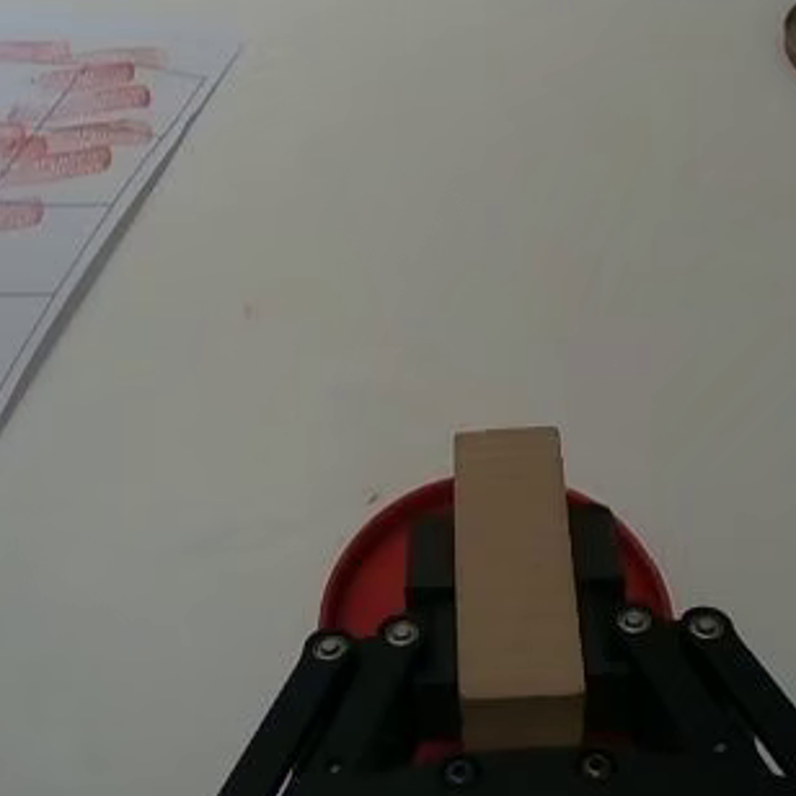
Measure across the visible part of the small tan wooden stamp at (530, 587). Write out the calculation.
Real span ≈ 1.8 cm
Opposite edges: (455, 591), (574, 585)
Span in pixels = √((574 - 455)² + (591 - 585)²) = 119 px
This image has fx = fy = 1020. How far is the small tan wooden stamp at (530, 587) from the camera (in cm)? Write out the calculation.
Depth = focal length × real span / span in pixels = 1020 × 1.8 / 119 = 15.4 cm
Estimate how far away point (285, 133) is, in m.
0.294
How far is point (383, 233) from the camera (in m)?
0.265
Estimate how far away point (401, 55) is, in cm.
32.2
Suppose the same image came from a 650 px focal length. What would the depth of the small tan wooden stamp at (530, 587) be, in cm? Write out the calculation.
Depth = focal length × real span / span in pixels = 650 × 1.8 / 119 = 9.8 cm
